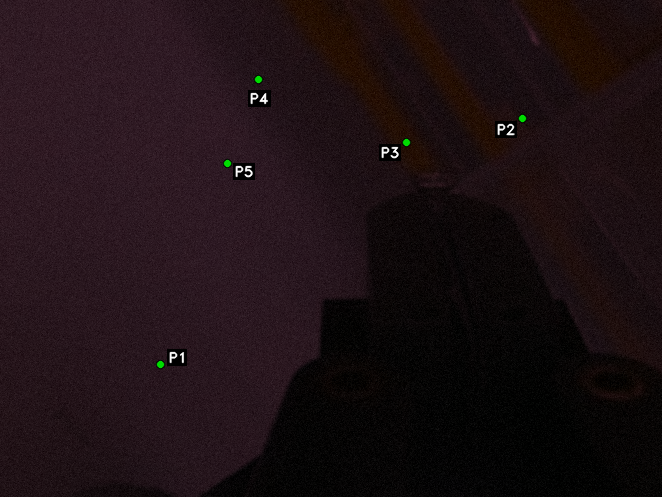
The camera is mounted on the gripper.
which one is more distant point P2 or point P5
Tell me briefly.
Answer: I'd go with point P5.
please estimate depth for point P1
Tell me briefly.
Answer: It's 40.9 centimetres away.
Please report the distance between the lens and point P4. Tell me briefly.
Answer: The depth is 43.6 centimetres.
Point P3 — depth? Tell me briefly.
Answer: I'd say 41.4 centimetres.
